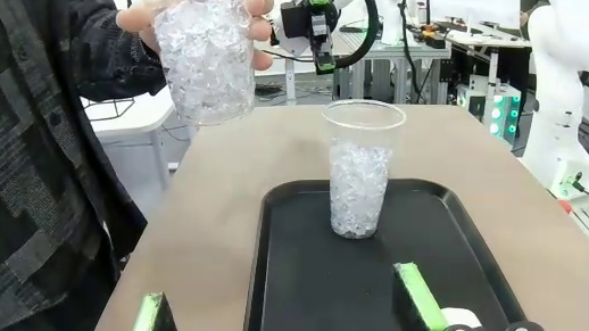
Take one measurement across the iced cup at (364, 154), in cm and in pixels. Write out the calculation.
Real span ~ 15.8 cm
Opposite edges: (364, 100), (364, 237)
Span in pixels = 237 - 100 = 137 px
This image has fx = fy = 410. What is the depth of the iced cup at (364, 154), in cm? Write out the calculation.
Distance = focal length * real span / span in pixels = 410 * 15.8 / 137 = 47.3 cm
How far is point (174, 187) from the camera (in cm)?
61.5
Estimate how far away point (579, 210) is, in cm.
67.8
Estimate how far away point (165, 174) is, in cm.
120.0
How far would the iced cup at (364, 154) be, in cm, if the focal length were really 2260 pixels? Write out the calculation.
Distance = focal length * real span / span in pixels = 2260 * 15.8 / 137 = 260.6 cm
